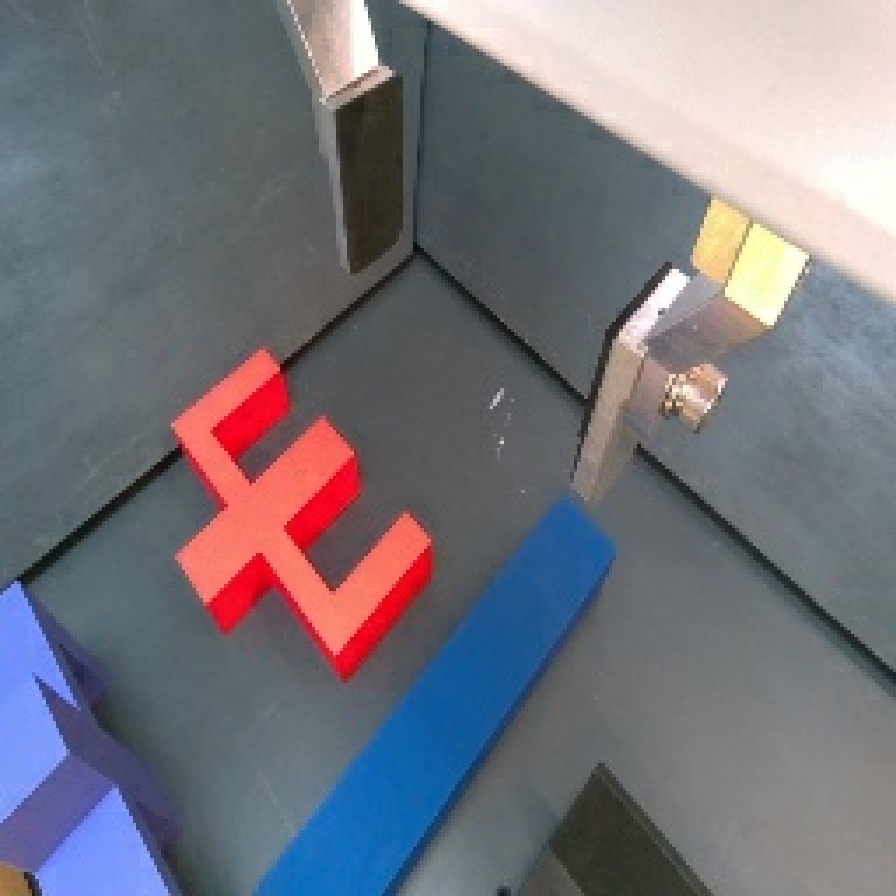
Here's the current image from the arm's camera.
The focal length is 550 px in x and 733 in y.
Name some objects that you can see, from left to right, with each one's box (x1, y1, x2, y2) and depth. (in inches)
red E-shaped block: [175, 350, 434, 679], 11.7 in
blue rectangular bar: [256, 500, 612, 896], 8.9 in
dark gray block: [522, 766, 710, 896], 9.1 in

